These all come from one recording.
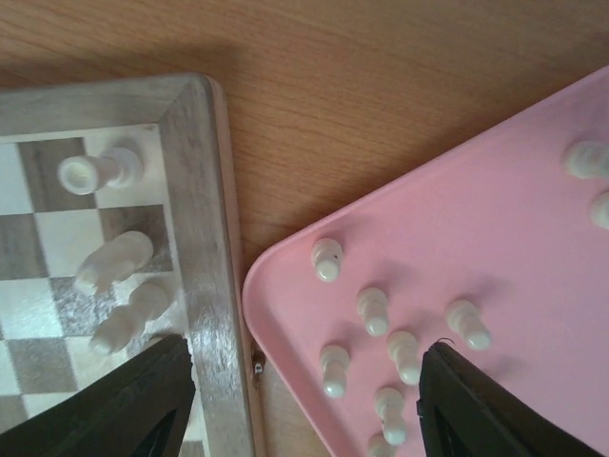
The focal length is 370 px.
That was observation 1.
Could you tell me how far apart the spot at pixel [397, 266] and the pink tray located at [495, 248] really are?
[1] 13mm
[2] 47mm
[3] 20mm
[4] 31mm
[2] 47mm
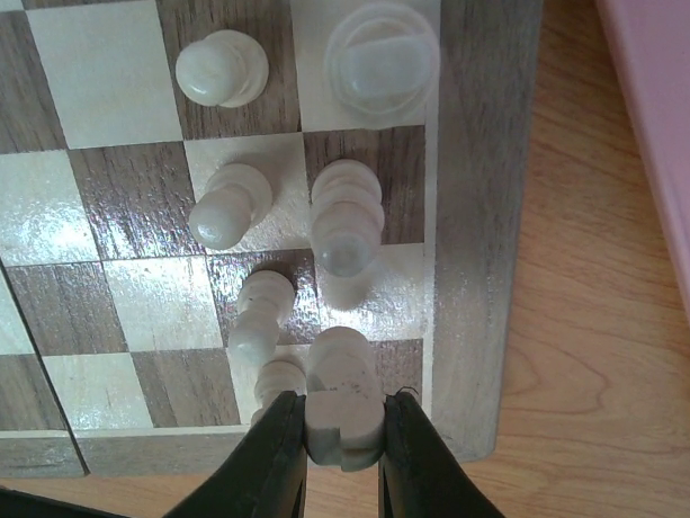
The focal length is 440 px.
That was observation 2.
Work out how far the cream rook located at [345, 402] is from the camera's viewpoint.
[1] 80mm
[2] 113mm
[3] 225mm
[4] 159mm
[1] 80mm
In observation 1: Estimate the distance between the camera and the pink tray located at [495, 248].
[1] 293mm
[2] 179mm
[2] 179mm
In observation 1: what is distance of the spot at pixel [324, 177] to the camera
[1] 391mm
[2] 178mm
[2] 178mm
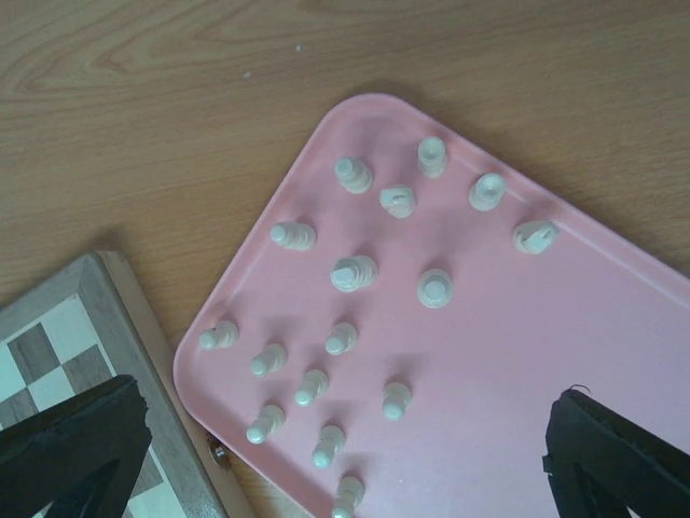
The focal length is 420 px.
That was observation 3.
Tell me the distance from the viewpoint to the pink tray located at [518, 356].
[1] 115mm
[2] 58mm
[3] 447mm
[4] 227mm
[4] 227mm
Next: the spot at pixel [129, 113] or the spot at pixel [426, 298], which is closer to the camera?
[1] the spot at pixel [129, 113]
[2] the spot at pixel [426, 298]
[2] the spot at pixel [426, 298]
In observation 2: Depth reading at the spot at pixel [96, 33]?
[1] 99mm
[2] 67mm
[1] 99mm
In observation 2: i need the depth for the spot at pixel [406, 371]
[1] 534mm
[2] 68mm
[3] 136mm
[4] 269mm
[3] 136mm
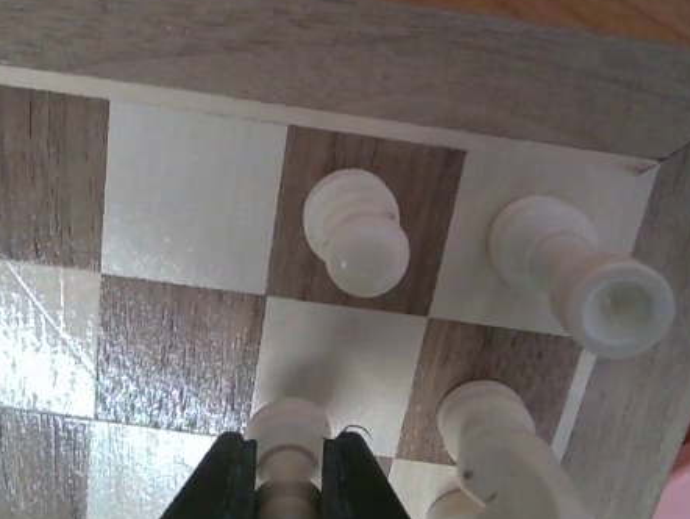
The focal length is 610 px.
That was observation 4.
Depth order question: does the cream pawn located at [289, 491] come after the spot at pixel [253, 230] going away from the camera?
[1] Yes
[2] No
[2] No
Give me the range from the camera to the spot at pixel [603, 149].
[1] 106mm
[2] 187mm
[1] 106mm
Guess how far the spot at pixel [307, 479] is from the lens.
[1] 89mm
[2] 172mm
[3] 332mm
[1] 89mm
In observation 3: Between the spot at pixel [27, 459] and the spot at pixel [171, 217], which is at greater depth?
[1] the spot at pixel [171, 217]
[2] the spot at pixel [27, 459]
[1] the spot at pixel [171, 217]
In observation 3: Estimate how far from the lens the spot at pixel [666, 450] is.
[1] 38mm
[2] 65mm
[2] 65mm
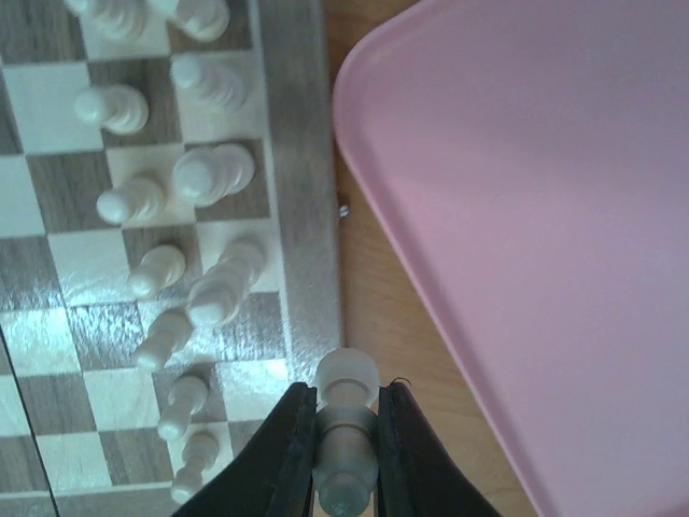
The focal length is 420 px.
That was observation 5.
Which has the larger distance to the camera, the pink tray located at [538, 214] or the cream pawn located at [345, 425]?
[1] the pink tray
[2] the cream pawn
[1] the pink tray
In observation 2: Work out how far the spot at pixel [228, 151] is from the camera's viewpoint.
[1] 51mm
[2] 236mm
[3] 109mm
[3] 109mm
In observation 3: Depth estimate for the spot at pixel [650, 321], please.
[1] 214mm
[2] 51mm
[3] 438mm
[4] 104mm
[1] 214mm
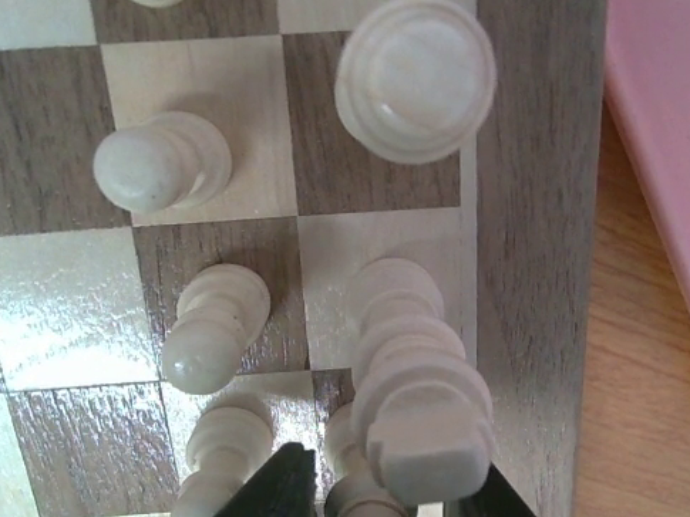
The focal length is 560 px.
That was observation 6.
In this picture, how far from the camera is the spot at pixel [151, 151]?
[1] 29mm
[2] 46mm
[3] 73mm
[3] 73mm
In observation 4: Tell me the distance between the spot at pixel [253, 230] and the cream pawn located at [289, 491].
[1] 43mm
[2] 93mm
[1] 43mm
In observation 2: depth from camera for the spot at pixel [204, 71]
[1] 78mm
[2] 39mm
[1] 78mm
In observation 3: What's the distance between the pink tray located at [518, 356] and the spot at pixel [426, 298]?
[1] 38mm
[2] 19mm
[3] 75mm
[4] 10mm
[3] 75mm
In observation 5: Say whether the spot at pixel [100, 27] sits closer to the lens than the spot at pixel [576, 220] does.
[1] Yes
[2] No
[1] Yes
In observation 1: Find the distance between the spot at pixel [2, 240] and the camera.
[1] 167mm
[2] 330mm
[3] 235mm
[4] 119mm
[1] 167mm
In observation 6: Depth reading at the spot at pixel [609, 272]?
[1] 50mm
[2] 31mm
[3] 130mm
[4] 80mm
[3] 130mm
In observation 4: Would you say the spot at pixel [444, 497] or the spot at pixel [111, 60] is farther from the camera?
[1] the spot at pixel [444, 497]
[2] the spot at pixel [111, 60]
[1] the spot at pixel [444, 497]
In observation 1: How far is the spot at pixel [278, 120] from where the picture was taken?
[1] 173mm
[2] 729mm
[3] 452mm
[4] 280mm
[1] 173mm
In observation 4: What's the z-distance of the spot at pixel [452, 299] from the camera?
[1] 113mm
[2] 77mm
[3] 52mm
[1] 113mm
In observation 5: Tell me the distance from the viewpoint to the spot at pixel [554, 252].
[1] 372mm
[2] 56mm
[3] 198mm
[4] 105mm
[3] 198mm
